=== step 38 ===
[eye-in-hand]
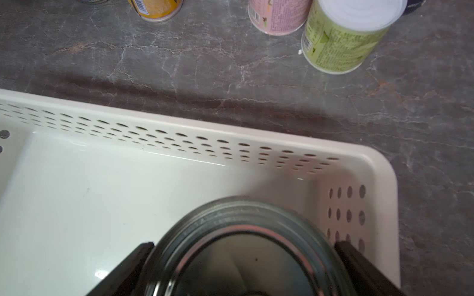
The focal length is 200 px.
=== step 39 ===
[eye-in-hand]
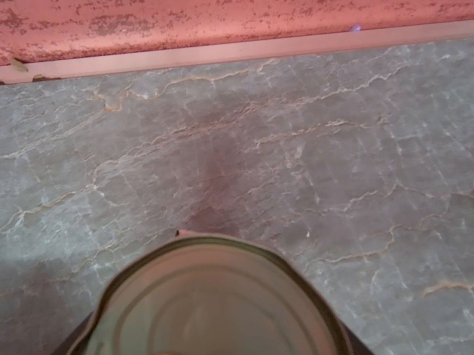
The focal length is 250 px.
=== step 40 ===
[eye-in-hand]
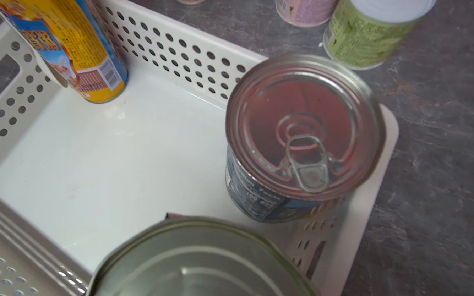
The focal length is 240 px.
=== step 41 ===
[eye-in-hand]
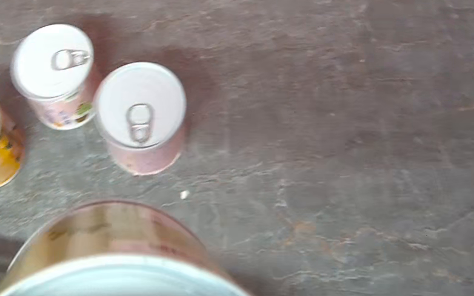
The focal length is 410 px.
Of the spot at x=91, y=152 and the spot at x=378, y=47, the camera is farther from the spot at x=378, y=47.
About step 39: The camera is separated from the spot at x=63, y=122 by 18.5 centimetres.
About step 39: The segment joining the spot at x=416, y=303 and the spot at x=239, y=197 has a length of 13.2 centimetres.
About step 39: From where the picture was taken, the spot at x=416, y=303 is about 18.0 centimetres away.
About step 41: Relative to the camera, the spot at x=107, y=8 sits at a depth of 43.1 centimetres.
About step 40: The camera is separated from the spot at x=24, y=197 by 22.0 centimetres.
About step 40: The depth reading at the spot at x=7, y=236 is 20.5 centimetres.
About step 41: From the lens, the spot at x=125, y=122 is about 32.2 centimetres away.
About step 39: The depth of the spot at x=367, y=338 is 16.9 centimetres.
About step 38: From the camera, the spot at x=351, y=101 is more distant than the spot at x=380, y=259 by 10.6 centimetres.
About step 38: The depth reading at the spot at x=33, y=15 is 26.6 centimetres.
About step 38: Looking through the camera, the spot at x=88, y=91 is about 23.5 centimetres away.
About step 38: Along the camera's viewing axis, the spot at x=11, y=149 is 20.7 centimetres out.
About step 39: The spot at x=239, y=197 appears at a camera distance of 18.5 centimetres.
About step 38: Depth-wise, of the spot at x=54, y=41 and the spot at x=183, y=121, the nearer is the spot at x=183, y=121.
